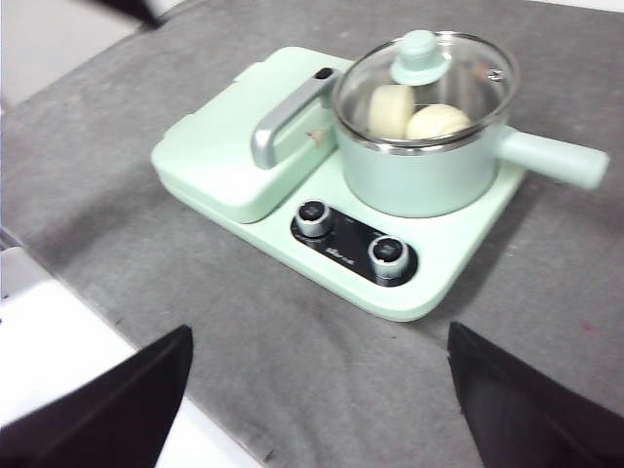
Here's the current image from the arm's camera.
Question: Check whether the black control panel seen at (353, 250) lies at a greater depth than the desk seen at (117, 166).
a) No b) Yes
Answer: a

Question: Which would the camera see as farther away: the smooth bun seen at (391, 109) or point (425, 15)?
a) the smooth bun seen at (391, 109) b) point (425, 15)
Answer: b

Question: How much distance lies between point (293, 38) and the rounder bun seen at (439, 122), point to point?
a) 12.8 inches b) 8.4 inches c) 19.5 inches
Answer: c

